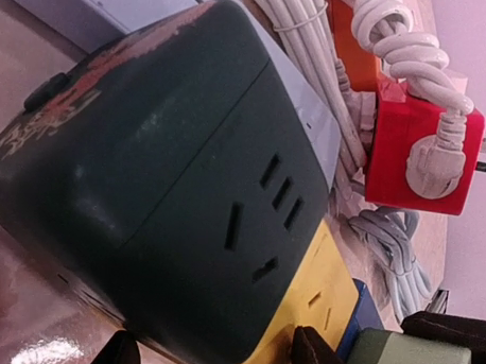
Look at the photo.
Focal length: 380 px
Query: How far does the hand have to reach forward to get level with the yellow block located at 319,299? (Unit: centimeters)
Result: 1.3 centimeters
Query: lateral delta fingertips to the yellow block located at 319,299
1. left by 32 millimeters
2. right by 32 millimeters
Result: 2. right by 32 millimeters
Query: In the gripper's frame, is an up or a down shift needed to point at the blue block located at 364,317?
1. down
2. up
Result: 1. down
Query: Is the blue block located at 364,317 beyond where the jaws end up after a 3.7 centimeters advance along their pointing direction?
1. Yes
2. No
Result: 2. No
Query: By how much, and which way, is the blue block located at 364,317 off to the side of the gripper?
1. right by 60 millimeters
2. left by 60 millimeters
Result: 1. right by 60 millimeters
